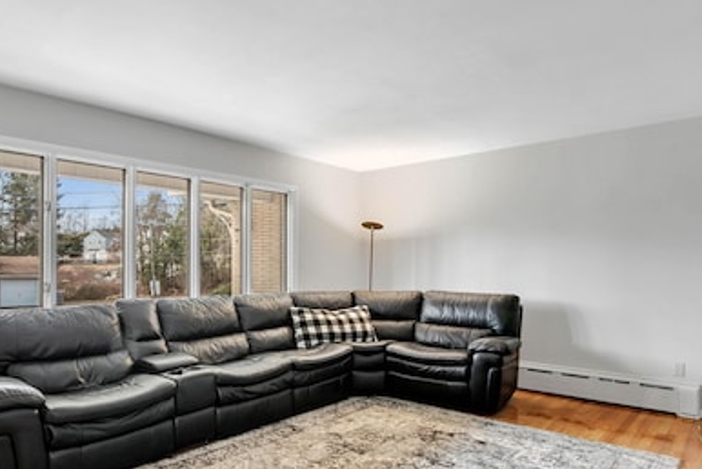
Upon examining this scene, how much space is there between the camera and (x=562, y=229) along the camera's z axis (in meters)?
5.06

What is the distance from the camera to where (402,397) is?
4.51 metres

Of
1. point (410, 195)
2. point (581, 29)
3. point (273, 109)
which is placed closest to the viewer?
point (581, 29)

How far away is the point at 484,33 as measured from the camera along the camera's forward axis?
109 inches

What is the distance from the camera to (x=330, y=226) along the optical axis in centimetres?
609

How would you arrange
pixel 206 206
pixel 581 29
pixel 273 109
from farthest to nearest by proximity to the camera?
pixel 206 206 > pixel 273 109 > pixel 581 29

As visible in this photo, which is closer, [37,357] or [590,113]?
[37,357]

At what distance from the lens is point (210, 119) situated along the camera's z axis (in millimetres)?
4134

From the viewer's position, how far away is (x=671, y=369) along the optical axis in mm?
4452

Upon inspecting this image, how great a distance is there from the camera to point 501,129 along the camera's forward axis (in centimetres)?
470

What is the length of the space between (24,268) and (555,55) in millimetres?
3760

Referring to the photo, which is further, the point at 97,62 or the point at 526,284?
the point at 526,284

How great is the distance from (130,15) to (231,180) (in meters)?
2.57

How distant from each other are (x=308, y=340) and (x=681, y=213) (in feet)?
11.0

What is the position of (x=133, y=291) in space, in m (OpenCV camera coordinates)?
(-1.82, 0.48, 3.94)

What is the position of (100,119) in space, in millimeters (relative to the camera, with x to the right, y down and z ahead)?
(-1989, -914, 3762)

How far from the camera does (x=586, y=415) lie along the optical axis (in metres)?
4.30

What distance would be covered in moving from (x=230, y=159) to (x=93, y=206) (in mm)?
1475

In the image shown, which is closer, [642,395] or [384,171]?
[642,395]

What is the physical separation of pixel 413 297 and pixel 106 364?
126 inches

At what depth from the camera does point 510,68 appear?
3260mm

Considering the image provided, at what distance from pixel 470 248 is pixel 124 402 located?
398 centimetres

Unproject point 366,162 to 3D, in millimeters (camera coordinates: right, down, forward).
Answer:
(151, -854, 6047)
